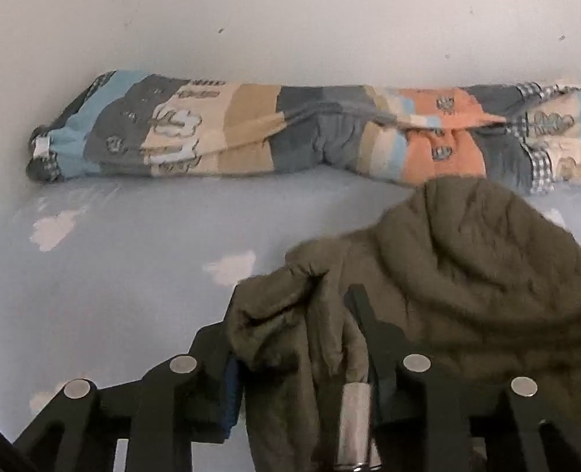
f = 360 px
1. Let me know the depth of the light blue cloud-print sheet at [115, 257].
514 mm
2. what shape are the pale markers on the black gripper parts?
Small round discs
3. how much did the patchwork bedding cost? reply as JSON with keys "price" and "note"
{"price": null, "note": "can't tell the price from a photo"}
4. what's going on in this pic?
A black gripper is at an olive-green padded garment on a bed with a grey-blue sheet, with a rolled patchwork quilt along the back by a pale wall.
